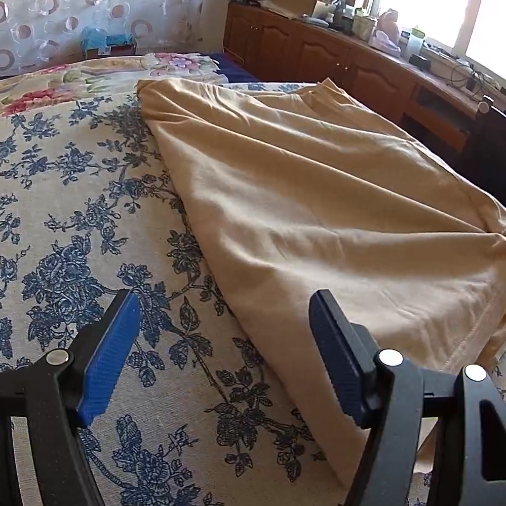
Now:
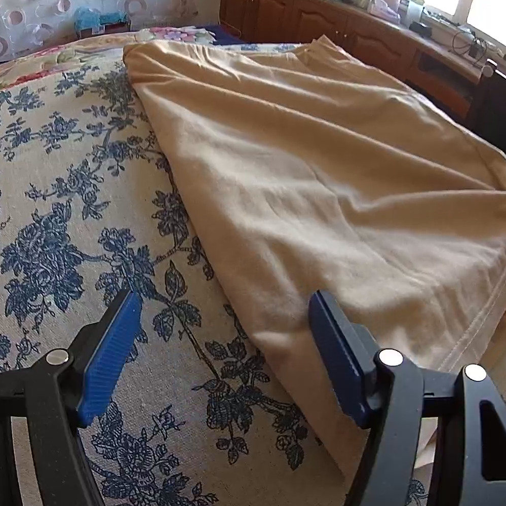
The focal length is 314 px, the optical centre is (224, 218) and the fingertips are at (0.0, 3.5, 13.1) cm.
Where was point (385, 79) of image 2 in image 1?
[385, 124]
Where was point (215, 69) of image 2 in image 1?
[225, 110]
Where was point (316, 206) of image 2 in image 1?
[320, 246]
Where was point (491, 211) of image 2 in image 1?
[478, 252]
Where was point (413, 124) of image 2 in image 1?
[410, 170]
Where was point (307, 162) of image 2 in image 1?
[311, 206]
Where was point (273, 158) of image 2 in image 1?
[280, 202]
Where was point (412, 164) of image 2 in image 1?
[408, 208]
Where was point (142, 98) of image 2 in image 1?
[156, 136]
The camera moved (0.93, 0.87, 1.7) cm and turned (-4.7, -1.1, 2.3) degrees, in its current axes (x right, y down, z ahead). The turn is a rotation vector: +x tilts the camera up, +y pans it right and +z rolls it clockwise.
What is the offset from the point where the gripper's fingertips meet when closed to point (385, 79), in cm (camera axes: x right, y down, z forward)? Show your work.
Match in image 1: (385, 124)
Lens distortion: too large to triangulate
Estimated depth ≈ 24.4 cm
Right of the camera ≈ 15.0 cm
Down from the camera ≈ -13.0 cm
Offset = (right, down, depth) - fingertips = (15.0, -13.0, 24.4) - (0.0, 3.5, 13.1) = (15.0, -16.5, 11.3) cm
Between the fingers? no
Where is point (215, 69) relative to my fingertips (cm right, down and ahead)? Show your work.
Match in image 1: (225, 110)
Lens distortion: too large to triangulate
Estimated depth ≈ 22.7 cm
Right of the camera ≈ -0.7 cm
Down from the camera ≈ -11.7 cm
Offset = (right, down, depth) - fingertips = (-0.7, -11.7, 22.7) - (0.0, 3.5, 13.1) = (-0.7, -15.2, 9.6) cm
Between the fingers? no
